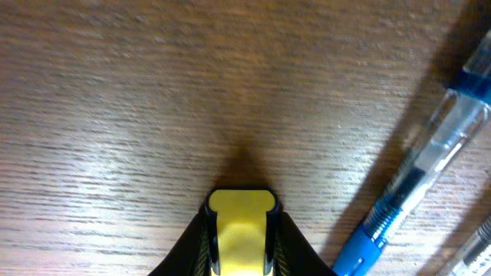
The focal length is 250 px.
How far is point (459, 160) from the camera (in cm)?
8.3
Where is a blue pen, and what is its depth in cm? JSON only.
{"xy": [459, 118], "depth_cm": 6.7}
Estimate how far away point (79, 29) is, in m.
0.061
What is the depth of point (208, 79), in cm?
6.8
